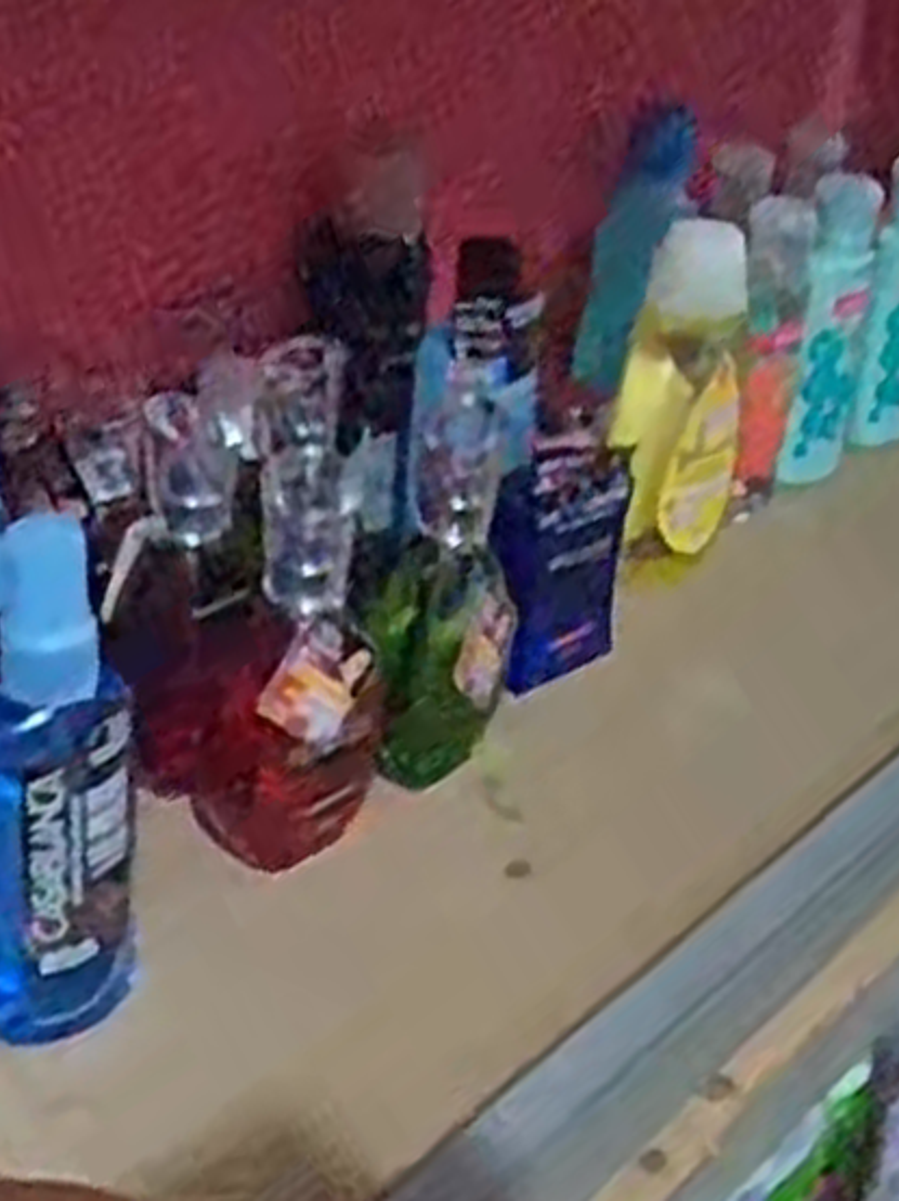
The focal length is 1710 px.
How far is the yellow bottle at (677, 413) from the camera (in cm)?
68.9
